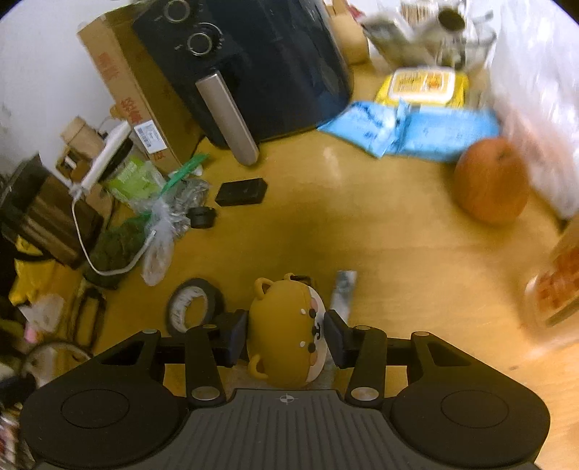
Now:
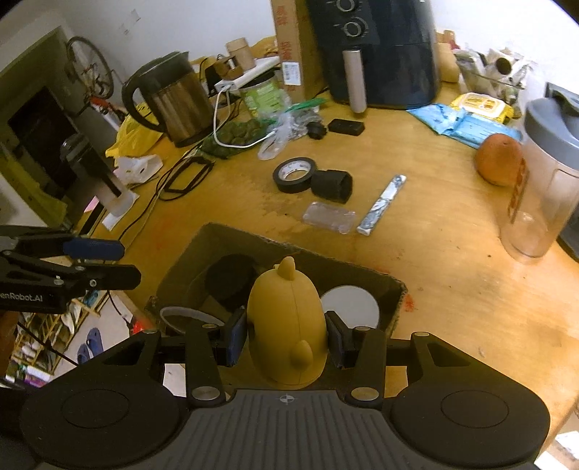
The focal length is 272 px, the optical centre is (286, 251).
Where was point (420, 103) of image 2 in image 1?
[333, 111]
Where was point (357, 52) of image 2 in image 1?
[215, 77]
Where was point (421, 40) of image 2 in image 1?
[309, 21]
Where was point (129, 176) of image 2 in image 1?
[38, 328]
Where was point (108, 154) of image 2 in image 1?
[13, 301]
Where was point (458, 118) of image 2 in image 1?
[399, 121]
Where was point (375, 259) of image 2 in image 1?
hidden
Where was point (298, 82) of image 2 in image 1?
[162, 145]
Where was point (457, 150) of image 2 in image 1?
[415, 176]
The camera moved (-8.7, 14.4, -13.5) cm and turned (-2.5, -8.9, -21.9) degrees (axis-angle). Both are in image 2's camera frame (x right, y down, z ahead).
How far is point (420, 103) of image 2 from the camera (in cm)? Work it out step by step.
Match in image 1: (333, 111)
Lens distortion: too large to triangulate
Estimated depth ≈ 45.3 cm
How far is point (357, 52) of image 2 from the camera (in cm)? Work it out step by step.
Match in image 1: (215, 77)
Lens distortion: too large to triangulate
Estimated depth ≈ 37.7 cm
